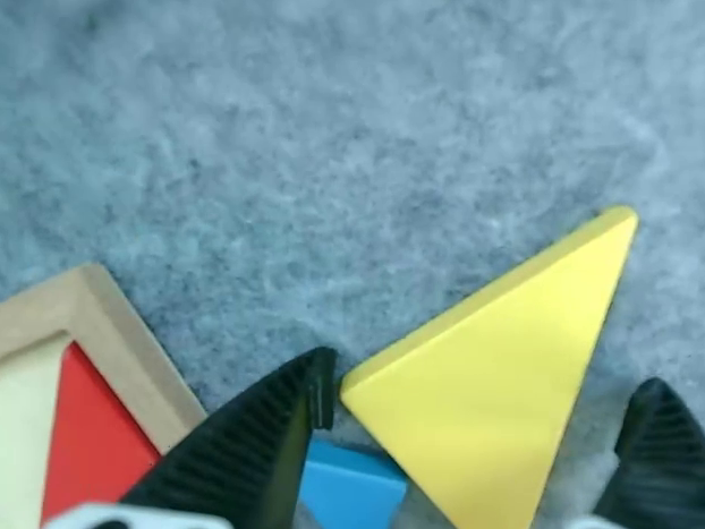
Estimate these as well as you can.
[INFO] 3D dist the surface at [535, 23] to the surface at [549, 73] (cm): 0.9
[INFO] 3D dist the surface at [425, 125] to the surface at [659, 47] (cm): 4.2
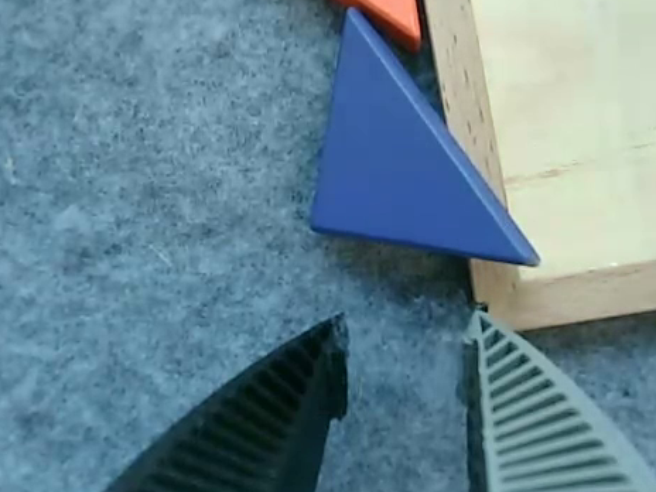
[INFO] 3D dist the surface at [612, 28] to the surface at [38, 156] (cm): 13.0
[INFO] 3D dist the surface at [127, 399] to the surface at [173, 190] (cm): 4.7
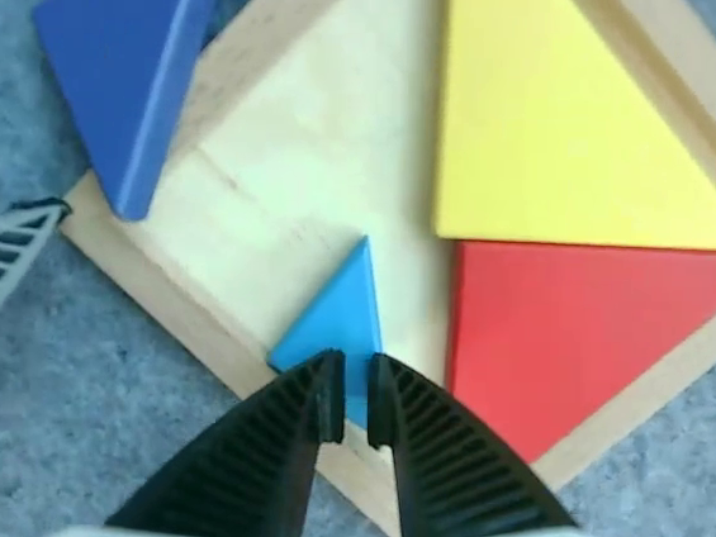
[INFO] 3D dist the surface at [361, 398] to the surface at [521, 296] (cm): 4.1
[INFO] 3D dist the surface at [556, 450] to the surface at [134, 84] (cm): 11.4
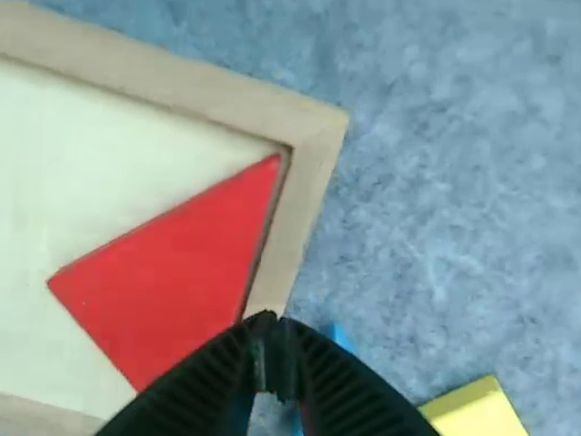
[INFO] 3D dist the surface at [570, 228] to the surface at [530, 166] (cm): 2.0
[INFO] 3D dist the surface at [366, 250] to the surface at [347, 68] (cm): 4.6
